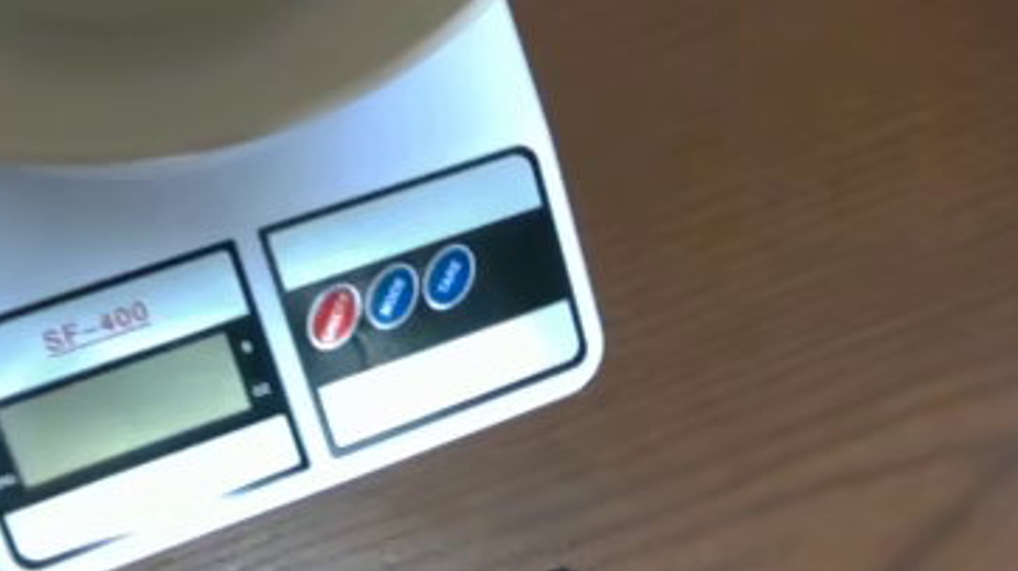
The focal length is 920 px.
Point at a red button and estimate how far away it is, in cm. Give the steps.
Position in the image: (333, 316)
Edges: (318, 348), (349, 285)
Size in the image = √((349 − 318)² + (348 − 285)²) = 70 px
True size ≈ 1.6 cm
Distance from the camera = focal length × true size / size in the image = 920 × 1.6 / 70 = 21.0 cm
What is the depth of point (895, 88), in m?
0.259
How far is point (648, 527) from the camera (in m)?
0.244
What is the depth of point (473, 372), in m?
0.218
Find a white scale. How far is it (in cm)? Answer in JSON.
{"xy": [206, 327], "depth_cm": 20.2}
